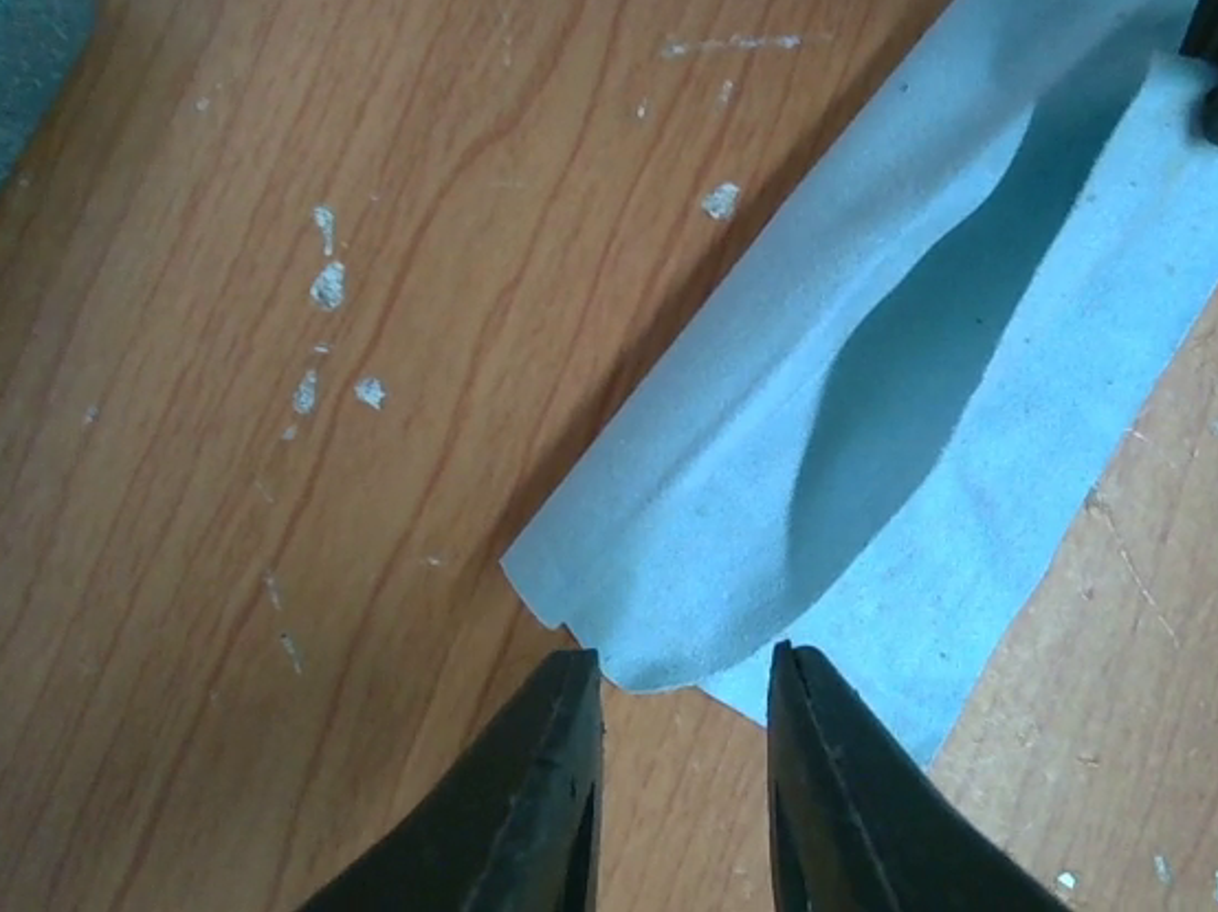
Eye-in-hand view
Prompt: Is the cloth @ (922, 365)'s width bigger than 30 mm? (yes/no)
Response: Yes

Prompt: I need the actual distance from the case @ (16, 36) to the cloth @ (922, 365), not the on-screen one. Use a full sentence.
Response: The estimated distance from the cloth @ (922, 365) to the case @ (16, 36) is 127 mm.

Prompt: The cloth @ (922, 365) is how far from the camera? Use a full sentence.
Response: Along the camera's viewing axis, the cloth @ (922, 365) is 124 mm out.

